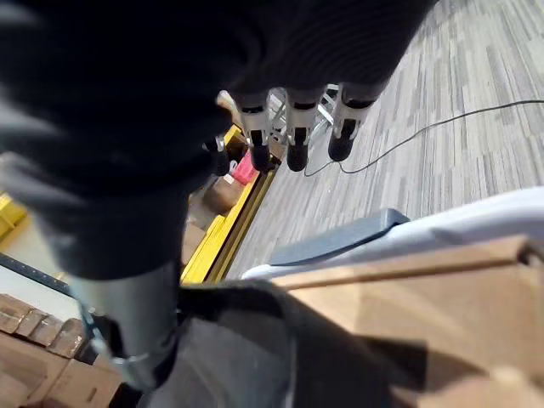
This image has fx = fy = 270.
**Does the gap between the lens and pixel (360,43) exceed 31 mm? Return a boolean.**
True

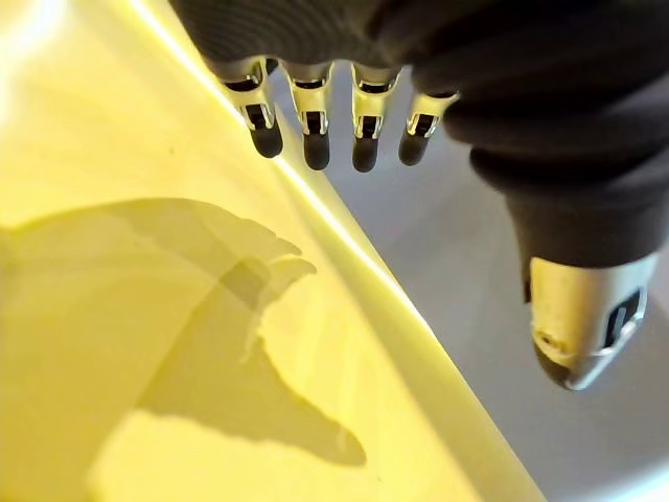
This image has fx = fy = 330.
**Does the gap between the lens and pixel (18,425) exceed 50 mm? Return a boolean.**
True

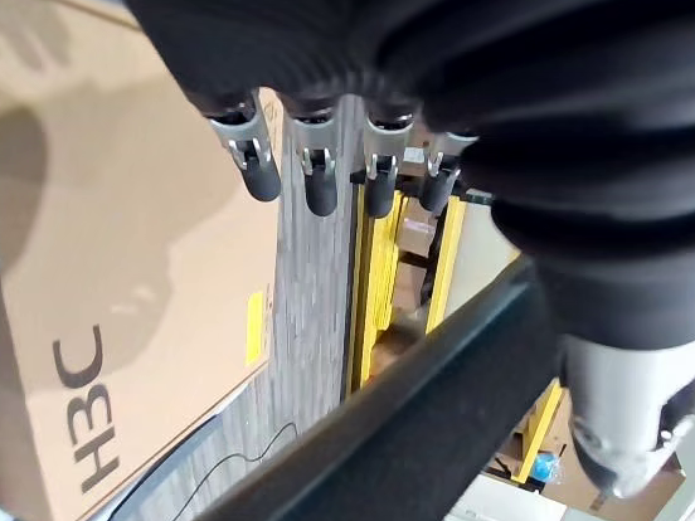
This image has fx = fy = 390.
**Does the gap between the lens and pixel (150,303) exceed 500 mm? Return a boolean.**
False

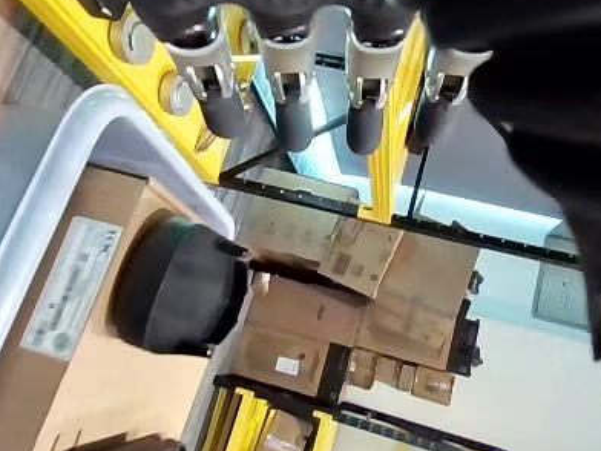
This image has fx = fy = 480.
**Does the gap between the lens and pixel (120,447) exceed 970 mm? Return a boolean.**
False

